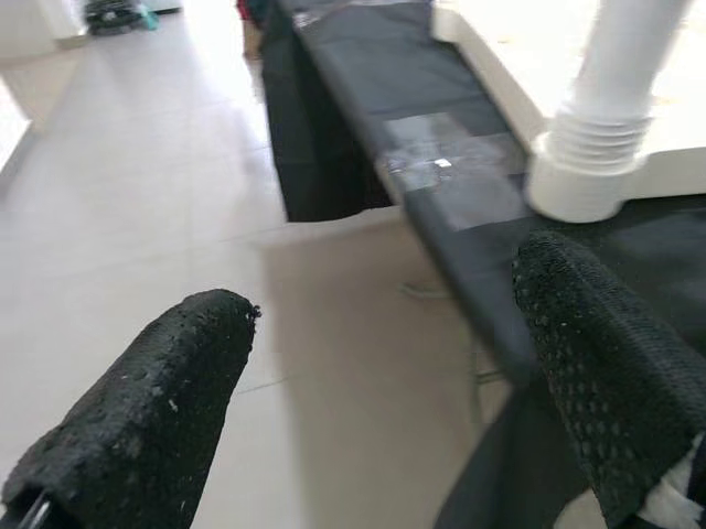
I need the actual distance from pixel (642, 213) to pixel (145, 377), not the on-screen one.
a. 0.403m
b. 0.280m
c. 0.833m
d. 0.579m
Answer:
b
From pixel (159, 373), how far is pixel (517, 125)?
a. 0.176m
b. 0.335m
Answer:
b
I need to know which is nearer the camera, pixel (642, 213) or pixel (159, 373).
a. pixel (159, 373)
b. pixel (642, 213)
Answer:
a
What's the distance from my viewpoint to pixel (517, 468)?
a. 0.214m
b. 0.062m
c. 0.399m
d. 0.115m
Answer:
a
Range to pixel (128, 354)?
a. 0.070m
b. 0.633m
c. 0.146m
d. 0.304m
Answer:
a
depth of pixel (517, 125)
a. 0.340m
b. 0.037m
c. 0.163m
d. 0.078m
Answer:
a
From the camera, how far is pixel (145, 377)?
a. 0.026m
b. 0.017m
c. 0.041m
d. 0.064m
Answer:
d
